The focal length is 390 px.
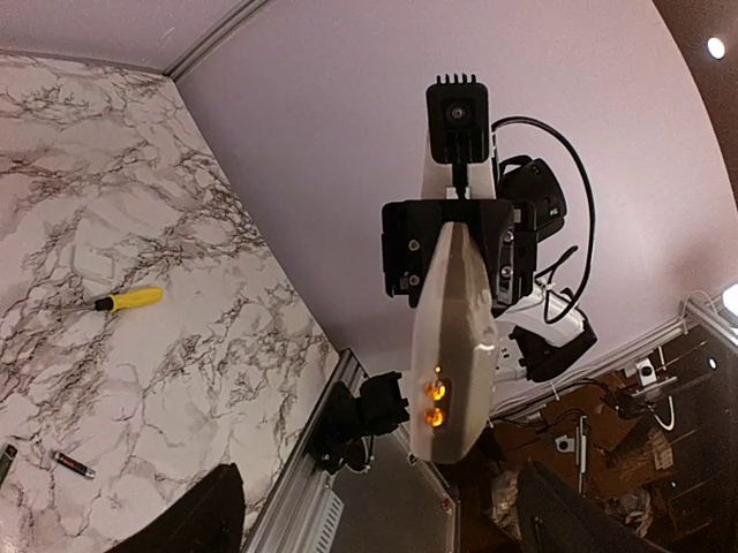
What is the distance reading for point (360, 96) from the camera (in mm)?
673

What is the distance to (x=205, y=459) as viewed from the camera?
0.388 meters

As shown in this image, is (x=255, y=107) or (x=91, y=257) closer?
(x=91, y=257)

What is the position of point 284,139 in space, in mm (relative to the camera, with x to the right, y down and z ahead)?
(-182, -285, 719)

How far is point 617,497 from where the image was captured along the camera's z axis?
93.68 inches

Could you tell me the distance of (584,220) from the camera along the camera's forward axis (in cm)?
67.3

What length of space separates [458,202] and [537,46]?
0.593m

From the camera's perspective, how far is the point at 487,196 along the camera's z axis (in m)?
0.237

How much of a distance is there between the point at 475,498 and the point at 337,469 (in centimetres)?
168.7

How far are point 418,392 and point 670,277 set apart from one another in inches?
33.27

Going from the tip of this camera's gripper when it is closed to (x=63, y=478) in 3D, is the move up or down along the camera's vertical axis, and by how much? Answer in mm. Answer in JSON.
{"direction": "down", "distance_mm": 114}

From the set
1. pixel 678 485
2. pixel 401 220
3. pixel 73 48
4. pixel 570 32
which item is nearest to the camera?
pixel 401 220

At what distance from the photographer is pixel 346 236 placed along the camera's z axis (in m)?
0.761

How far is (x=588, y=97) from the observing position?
1.969 feet

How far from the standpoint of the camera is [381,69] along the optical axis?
0.651 metres

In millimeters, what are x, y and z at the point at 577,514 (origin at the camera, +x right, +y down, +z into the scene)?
(41, 46, 62)

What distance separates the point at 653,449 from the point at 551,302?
284.6 cm

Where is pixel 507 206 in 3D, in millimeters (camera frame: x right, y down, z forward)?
(76, -45, 213)

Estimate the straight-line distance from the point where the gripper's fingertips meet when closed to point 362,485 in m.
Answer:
0.613

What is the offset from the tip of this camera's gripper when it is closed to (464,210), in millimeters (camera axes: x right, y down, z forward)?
(50, -96, 127)

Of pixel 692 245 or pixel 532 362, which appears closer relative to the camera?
pixel 532 362

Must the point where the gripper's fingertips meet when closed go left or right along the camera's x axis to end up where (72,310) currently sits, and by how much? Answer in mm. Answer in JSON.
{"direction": "left", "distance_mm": 313}

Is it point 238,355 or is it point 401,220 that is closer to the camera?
point 401,220

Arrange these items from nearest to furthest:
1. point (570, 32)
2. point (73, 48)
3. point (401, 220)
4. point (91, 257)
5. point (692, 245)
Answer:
point (401, 220), point (91, 257), point (73, 48), point (570, 32), point (692, 245)

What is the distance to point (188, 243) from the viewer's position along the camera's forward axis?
1.755ft

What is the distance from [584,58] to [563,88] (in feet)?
0.261

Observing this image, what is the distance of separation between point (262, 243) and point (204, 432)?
1.354ft
